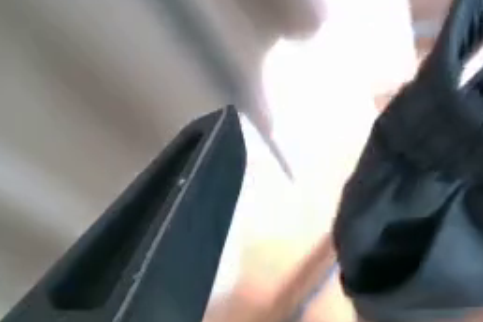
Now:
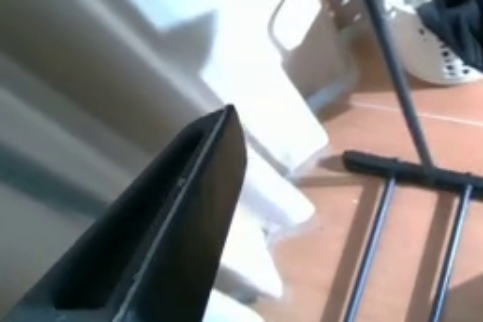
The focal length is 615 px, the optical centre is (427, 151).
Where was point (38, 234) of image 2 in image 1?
[137, 57]
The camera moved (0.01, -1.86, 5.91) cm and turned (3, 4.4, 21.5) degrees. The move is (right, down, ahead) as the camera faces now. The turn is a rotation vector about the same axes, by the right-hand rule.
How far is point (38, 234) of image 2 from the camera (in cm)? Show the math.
Match in image 1: (137, 57)
Lens distortion: small
With the camera's turn undone = (137, 57) rotated by (-3, -4.4, -21.5) degrees = (70, 212)
Disparity in x = 70 - 38 = 32 px
Pixels from centre = 70 - 427 = -357 px
Depth = (focal length · move right - pixels from centre · move ahead) / disparity = (615 · 0.01 - (-357) · 5.91) / 32 = (6.15 - (-2109.87)) / 32 = 2116.02 / 32 = 66.1 cm
